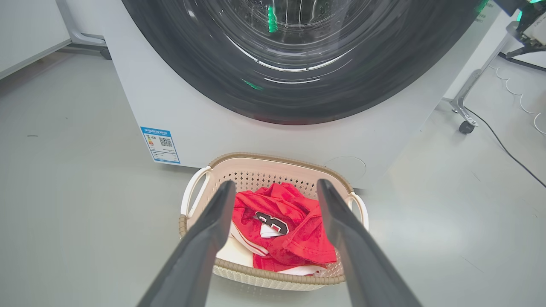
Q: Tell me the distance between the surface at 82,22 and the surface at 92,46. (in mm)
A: The surface at 92,46 lies at a distance from the surface at 82,22 of about 85 mm.
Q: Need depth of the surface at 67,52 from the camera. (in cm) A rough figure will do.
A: Relative to the camera, the surface at 67,52 sits at a depth of 78 cm.
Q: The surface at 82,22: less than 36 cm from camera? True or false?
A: false
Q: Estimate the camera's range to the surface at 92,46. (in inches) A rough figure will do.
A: From the lens, the surface at 92,46 is about 31 in away.
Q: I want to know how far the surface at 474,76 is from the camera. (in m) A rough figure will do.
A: The camera sees the surface at 474,76 at a depth of 0.85 m.
